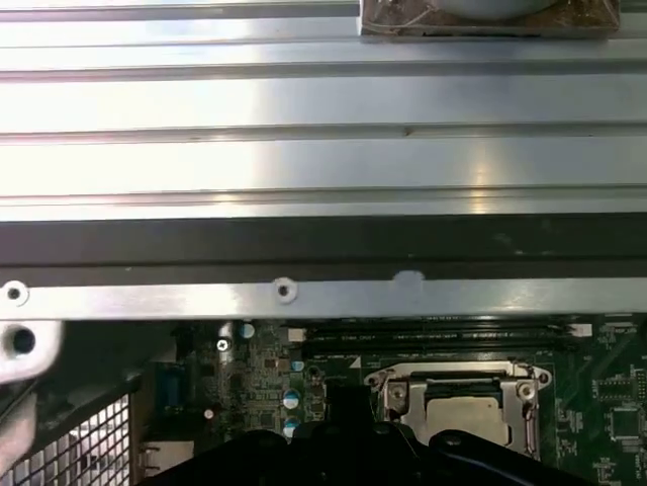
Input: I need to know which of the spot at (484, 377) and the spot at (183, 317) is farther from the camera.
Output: the spot at (484, 377)
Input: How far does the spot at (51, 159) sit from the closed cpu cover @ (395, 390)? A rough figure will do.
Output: Looks like 10 inches.
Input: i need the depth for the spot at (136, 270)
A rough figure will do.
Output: 3 inches.
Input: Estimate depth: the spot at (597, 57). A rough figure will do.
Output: Somewhere near 10 inches.
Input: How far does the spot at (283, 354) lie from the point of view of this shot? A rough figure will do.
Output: Around 9 inches.
